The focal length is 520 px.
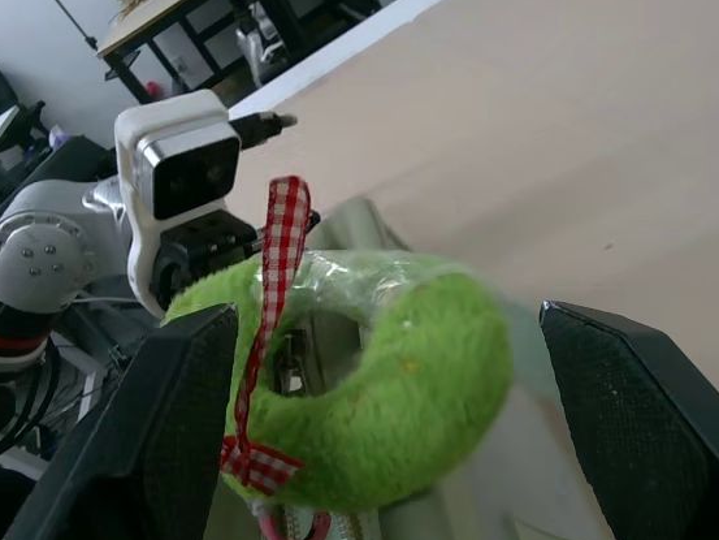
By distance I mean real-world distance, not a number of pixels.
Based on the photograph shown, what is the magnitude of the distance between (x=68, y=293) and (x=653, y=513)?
0.997ft

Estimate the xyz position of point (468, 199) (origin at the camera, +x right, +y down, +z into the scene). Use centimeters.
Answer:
(8.0, -5.1, 38.2)

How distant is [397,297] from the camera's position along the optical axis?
0.109 m

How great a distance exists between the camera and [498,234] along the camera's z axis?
342 millimetres

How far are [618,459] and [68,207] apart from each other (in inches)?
11.20

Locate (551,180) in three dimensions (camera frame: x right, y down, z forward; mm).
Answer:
(130, -61, 355)

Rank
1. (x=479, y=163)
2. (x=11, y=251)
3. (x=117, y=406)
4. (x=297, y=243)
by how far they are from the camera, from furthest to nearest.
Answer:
(x=479, y=163) > (x=11, y=251) > (x=297, y=243) > (x=117, y=406)

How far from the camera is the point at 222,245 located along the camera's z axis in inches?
9.10

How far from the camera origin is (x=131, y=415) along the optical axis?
62 mm

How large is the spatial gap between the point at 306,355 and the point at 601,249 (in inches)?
8.70

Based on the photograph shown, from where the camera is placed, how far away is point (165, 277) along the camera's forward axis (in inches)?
9.29

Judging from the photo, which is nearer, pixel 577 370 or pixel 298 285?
pixel 577 370

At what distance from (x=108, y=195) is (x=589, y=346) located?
26.1 cm

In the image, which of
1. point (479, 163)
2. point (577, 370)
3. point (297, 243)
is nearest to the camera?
point (577, 370)

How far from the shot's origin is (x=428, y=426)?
0.095m

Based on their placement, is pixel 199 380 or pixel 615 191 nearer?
pixel 199 380

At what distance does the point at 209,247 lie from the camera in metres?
0.228

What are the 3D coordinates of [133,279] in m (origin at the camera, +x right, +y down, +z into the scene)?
(-0.109, 0.004, 0.245)

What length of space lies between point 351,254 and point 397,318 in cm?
3.0

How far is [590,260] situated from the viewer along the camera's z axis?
293 millimetres

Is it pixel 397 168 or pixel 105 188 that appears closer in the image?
pixel 105 188

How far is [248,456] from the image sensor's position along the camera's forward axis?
3.94 inches

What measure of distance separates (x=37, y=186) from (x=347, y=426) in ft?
0.887
